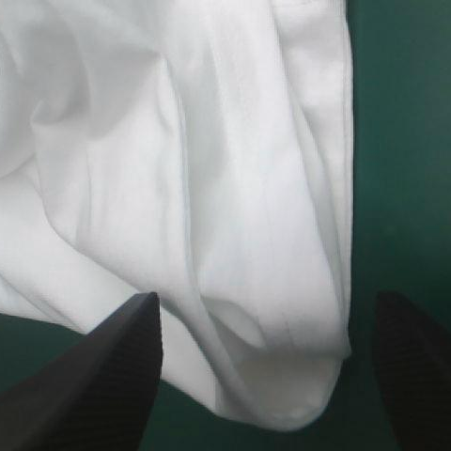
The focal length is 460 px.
Input: how much to nudge the hand left or right for the T-shirt near (x=194, y=169)
Output: 2.2 centimeters to the left.
Input: In the wrist cam view, is the T-shirt near (x=194, y=169) up or down from where the gripper points, and by how much?
Output: 3.0 centimeters up.
